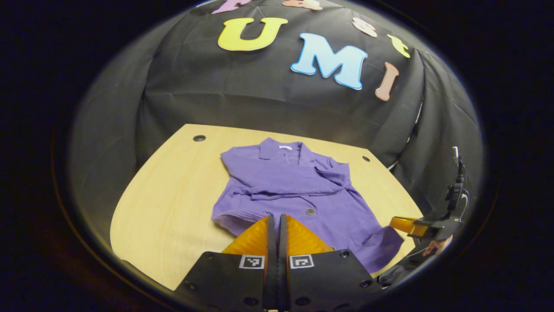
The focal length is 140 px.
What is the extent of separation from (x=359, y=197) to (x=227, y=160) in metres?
0.46

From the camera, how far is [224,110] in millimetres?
652

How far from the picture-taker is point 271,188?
34.4 cm

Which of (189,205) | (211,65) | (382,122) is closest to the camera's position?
(189,205)

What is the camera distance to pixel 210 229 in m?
0.25

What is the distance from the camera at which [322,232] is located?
282mm

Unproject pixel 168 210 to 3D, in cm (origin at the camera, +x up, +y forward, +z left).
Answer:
(-14.9, 24.6, 27.4)

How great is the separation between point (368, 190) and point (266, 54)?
0.82 m

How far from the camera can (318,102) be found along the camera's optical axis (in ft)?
2.14

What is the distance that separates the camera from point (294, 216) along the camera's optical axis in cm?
31.4

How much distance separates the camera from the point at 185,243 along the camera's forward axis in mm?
193

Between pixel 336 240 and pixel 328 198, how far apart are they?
0.15 m

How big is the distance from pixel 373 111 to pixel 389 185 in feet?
1.73

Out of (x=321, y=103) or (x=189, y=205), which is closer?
(x=189, y=205)

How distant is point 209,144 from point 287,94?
0.46 meters

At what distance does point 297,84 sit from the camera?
0.59 meters

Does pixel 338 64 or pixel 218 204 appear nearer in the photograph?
pixel 218 204

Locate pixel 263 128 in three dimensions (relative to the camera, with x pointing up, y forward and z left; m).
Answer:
(0.188, 0.725, 0.073)

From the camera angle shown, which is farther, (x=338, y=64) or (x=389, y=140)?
(x=389, y=140)

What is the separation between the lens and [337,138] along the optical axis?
2.601 ft

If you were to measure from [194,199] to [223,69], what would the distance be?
2.195 ft

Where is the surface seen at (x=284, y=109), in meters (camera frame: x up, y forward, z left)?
(0.287, 0.669, -0.039)

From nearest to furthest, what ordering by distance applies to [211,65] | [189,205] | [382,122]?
[189,205] → [211,65] → [382,122]
